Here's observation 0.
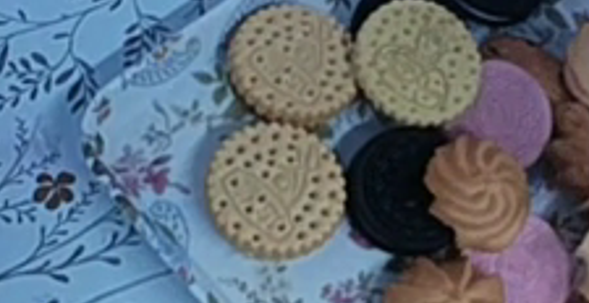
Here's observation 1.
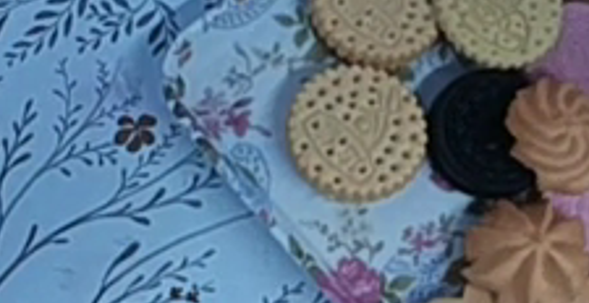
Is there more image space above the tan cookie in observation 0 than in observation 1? Yes
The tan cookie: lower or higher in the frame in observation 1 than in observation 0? Higher
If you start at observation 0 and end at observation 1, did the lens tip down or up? Down
